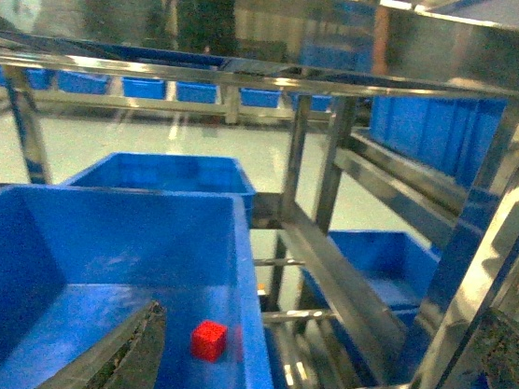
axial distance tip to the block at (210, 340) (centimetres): 26.4
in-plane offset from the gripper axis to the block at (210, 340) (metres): left 0.113; down 0.285
